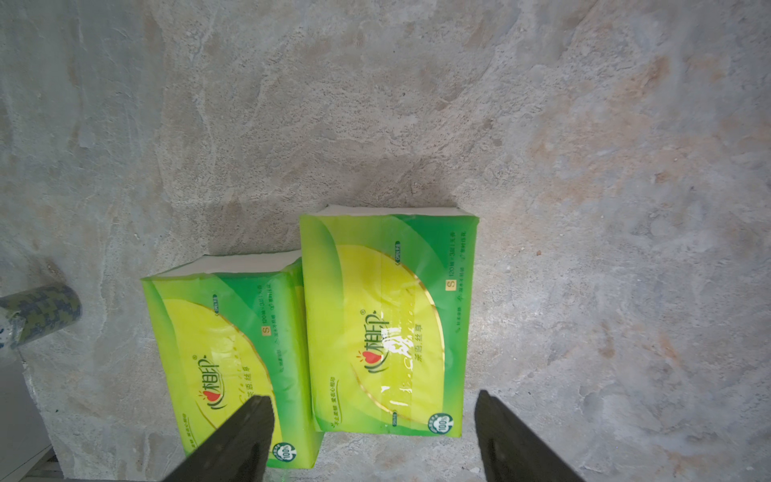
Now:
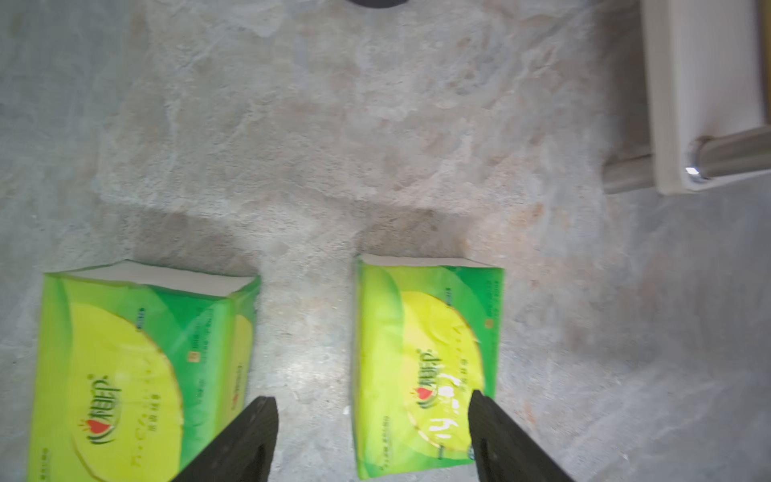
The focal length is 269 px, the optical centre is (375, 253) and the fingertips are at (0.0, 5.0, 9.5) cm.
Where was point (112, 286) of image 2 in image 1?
[188, 280]
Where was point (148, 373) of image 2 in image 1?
[234, 350]
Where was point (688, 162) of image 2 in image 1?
out of view
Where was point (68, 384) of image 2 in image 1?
[182, 365]
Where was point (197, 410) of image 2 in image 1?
[282, 376]
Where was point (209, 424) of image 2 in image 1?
[295, 387]
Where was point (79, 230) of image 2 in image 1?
[166, 238]
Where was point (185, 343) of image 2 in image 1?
[256, 319]
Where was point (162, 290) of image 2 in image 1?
[226, 275]
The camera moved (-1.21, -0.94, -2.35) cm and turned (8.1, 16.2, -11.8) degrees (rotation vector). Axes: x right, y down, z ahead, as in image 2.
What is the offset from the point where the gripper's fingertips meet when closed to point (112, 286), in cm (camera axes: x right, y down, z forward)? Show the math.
Same point in image 1: (188, 280)
Lens distortion: small
Without the rotation = (188, 280) rotated by (-8.1, -16.2, 11.8) degrees = (31, 272)
Disparity in x = 31 - 112 = -81 px
Pixels from centre = 31 - 375 = -344 px
Depth = (focal length · move right - pixels from centre · move ahead) / disparity = (269 · (-1.21) - (-344) · (-2.35)) / (-81) = (-325.49 - 808.4) / (-81) = -1133.89 / (-81) = 14.0 cm
Right of the camera = (x - centre x) · depth / focal length = (112 - 375) · 14.0 / 269 = -13.7 cm
Down from the camera = (y - centre y) · depth / focal length = (286 - 253) · 14.0 / 269 = 1.7 cm
From the fingertips = (right, down, depth) - fingertips = (-13.7, 1.7, 14.0) - (0.0, 5.0, 9.5) = (-13.7, -3.3, 4.5) cm
Is that point where the fingertips would close? no
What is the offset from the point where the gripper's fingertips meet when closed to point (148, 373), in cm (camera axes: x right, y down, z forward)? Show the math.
Same point in image 1: (234, 350)
Lens distortion: small
Without the rotation = (234, 350) rotated by (-8.1, -16.2, 11.8) degrees = (72, 375)
Disparity in x = 72 - 148 = -76 px
Pixels from centre = 72 - 375 = -303 px
Depth = (focal length · move right - pixels from centre · move ahead) / disparity = (269 · (-1.21) - (-303) · (-2.35)) / (-76) = (-325.49 - 712.05) / (-76) = -1037.54 / (-76) = 13.7 cm
Right of the camera ≈ -11.6 cm
Down from the camera ≈ 5.7 cm
From the fingertips = (right, down, depth) - fingertips = (-11.6, 5.7, 13.7) - (0.0, 5.0, 9.5) = (-11.6, 0.7, 4.2) cm
Is that point where the fingertips would close? no
